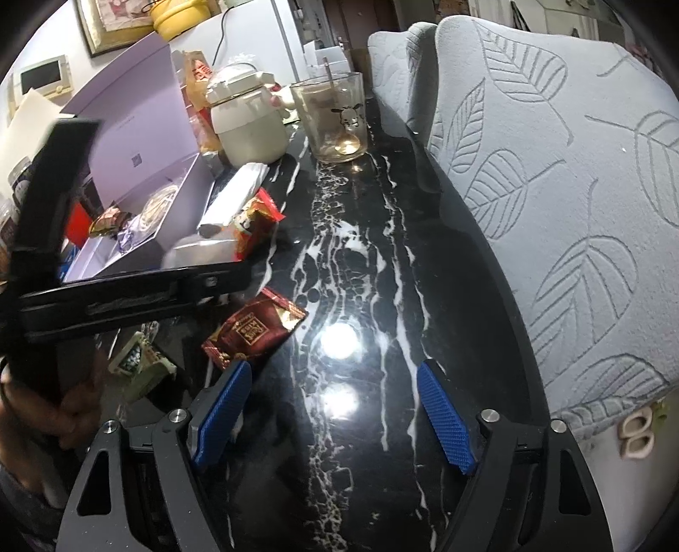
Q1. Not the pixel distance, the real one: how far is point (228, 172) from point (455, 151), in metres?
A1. 0.341 metres.

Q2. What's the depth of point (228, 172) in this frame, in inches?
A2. 14.5 inches.

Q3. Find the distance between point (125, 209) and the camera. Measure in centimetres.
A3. 33.3 centimetres.

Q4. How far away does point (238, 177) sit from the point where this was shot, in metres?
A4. 0.293 metres.

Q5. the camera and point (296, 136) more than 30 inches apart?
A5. No.

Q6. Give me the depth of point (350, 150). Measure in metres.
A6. 0.288 metres.

